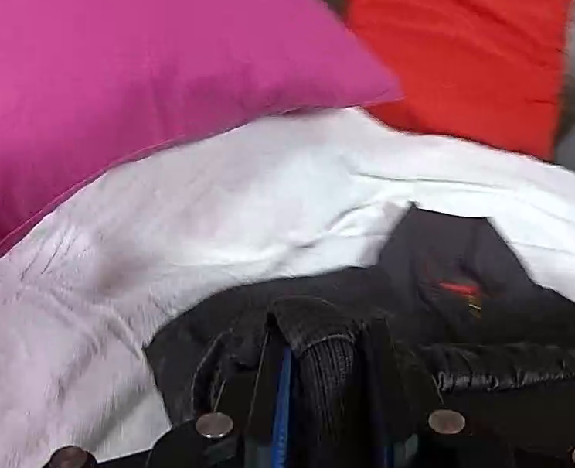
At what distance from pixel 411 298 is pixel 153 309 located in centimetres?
21.1

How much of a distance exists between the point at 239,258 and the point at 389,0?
43.9cm

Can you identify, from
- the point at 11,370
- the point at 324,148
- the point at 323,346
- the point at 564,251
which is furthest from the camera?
the point at 564,251

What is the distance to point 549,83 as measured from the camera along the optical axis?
0.66 m

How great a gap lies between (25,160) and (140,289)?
155mm

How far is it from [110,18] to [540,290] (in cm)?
44.8

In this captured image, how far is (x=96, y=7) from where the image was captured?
0.26 m

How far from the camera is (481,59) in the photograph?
2.037 feet

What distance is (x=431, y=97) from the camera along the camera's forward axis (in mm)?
614

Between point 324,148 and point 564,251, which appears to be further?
point 564,251

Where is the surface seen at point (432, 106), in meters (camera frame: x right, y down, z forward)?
(0.199, -0.175, 0.616)

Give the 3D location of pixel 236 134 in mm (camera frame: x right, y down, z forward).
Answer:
(-44, -85, 403)

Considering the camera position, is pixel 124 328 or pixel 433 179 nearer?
pixel 124 328

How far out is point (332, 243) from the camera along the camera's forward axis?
1.446 feet

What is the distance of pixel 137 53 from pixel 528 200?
1.647ft

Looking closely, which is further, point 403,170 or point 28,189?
point 403,170

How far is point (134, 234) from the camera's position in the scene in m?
0.38

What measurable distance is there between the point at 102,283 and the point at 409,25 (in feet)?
1.70

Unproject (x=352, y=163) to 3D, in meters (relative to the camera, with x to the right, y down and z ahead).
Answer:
(0.067, -0.072, 0.482)

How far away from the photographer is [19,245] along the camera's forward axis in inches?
13.94

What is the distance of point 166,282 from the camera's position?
0.38 m

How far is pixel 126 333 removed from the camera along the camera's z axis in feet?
1.09

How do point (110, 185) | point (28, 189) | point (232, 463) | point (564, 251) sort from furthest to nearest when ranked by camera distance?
1. point (564, 251)
2. point (110, 185)
3. point (28, 189)
4. point (232, 463)
